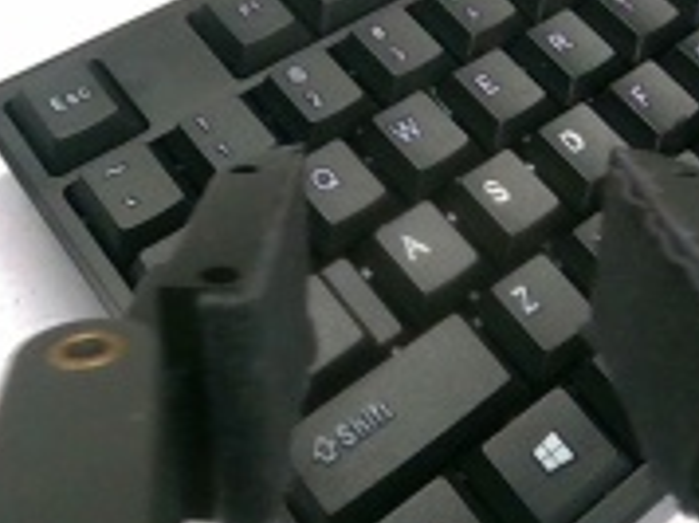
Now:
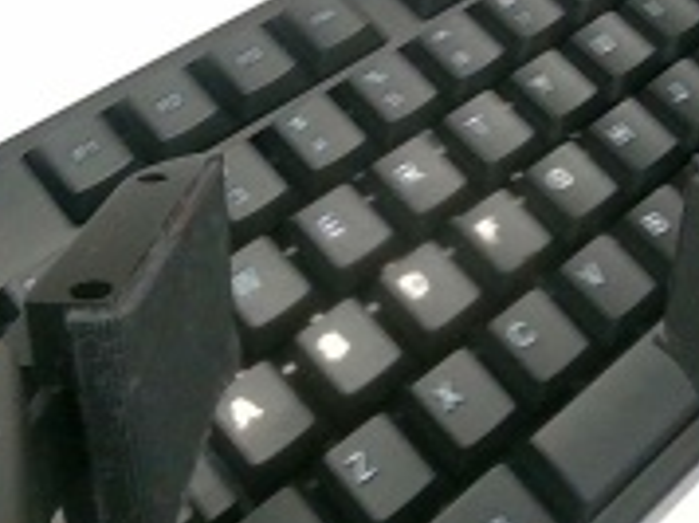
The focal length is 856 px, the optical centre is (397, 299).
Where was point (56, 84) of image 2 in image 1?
out of view
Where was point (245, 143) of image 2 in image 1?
[401, 10]
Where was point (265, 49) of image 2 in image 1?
out of view
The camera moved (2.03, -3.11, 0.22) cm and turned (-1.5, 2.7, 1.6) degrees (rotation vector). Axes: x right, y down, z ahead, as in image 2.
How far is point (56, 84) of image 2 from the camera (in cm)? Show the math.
Same point in image 1: out of view, so can't triangulate
Depth by eye ~ 18.8 cm
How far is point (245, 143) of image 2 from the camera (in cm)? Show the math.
Same point in image 1: (401, 10)
Lens distortion: small
Without the rotation = (401, 10) rotated by (1.5, -2.7, -1.6) degrees = (352, -15)
Shift in y = -15 - 143 = -158 px
Pixels from centre = -15 - 299 = -314 px
Depth = (focal length * move down - pixels from centre * move ahead) / shift = (856 * (-3.11) - (-314) * 0.22) / (-158) = (-2662.16 - (-69.08)) / (-158) = -2593.08 / (-158) = 16.4 cm
